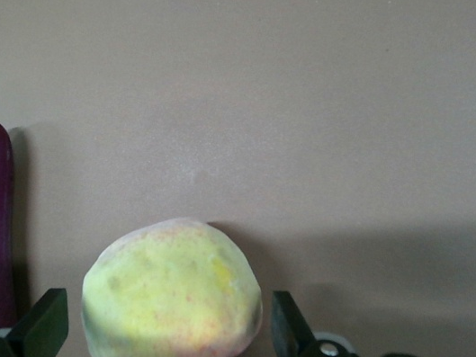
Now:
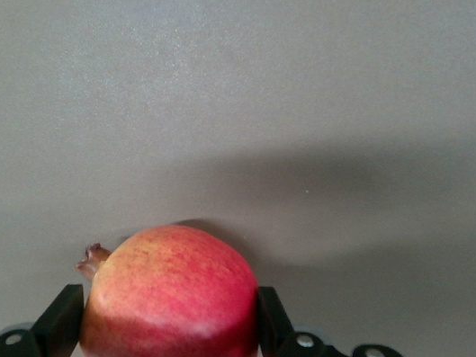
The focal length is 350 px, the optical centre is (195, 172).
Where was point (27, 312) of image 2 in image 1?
out of view
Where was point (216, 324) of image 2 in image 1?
out of view
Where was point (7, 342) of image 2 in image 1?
on the gripper
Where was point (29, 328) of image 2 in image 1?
on the gripper
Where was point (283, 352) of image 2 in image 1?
on the gripper
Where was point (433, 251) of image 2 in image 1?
out of view
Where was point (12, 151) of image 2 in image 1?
hidden
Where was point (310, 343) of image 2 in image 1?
on the gripper
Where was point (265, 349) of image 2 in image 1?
on the gripper
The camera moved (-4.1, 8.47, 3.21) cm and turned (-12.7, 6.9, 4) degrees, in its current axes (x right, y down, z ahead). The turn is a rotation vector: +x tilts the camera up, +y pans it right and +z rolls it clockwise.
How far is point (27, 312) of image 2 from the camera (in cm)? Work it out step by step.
Match in image 1: out of view, so can't triangulate
Depth by eye ≈ 21.0 cm
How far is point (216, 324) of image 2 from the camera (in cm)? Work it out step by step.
Match in image 1: out of view, so can't triangulate
Depth by eye ≈ 12.9 cm
